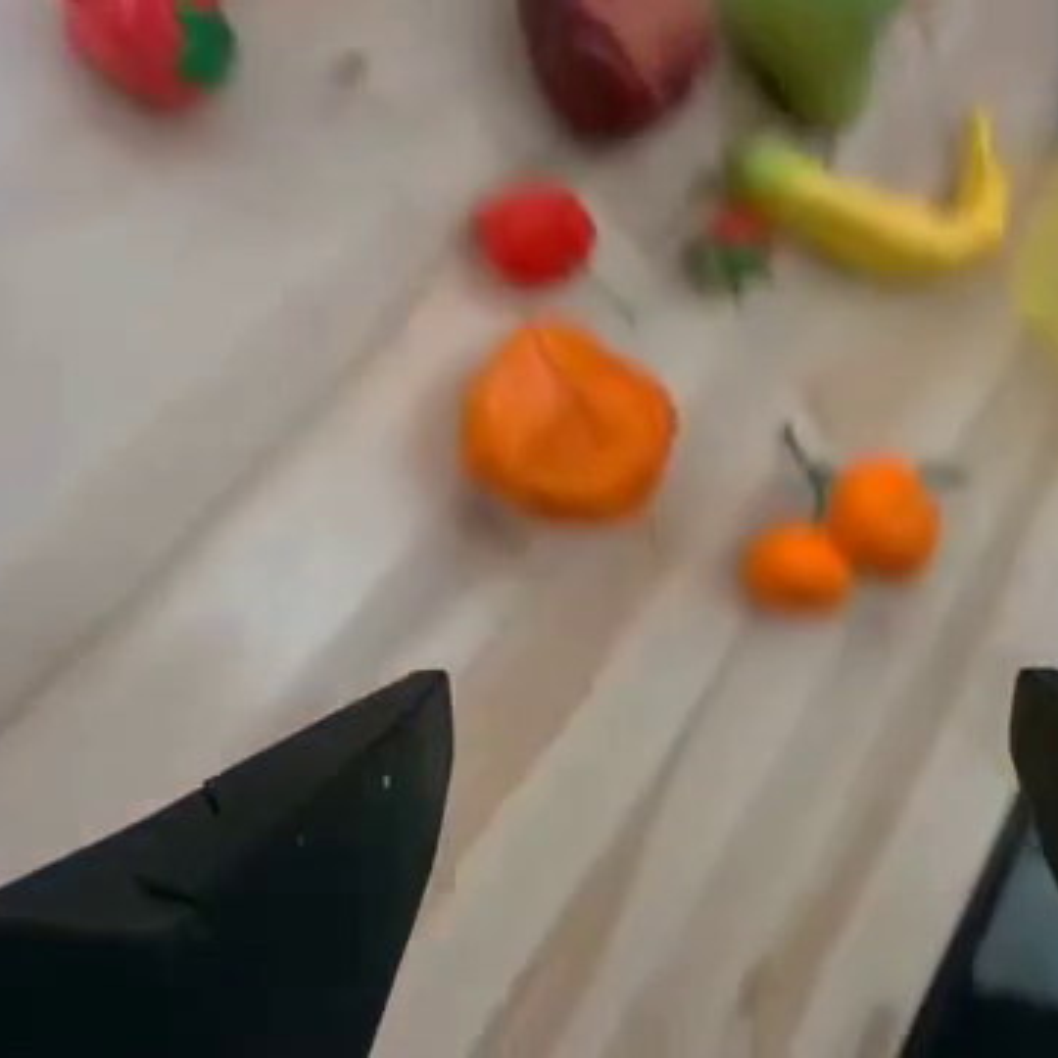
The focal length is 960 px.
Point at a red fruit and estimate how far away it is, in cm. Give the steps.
Pixel: (536, 230)
Edges: (488, 258), (585, 209)
Apparent size = √((585 - 488)² + (258 - 209)²) = 109 px
Actual size ≈ 3.9 cm
Distance from the camera = focal length · actual size / apparent size = 960 · 3.9 / 109 = 34.3 cm
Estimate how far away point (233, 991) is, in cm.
6.2
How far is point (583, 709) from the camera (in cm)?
36.3
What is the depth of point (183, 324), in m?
0.301
